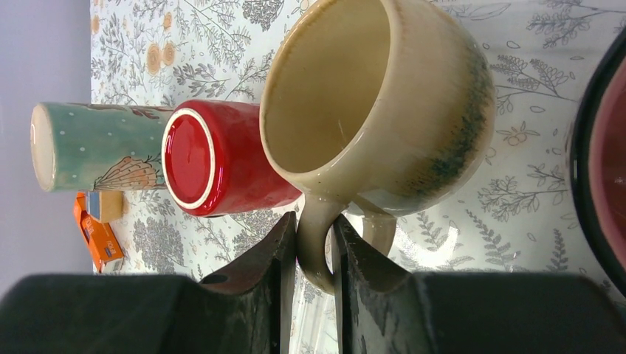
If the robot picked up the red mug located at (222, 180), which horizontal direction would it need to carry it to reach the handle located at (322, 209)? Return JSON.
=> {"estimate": "right"}
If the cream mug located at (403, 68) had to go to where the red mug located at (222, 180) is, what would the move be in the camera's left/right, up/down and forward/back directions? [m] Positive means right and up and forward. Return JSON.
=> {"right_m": -0.086, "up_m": -0.035, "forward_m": 0.102}
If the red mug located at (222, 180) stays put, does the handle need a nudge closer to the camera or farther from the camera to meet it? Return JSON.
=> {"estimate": "farther"}
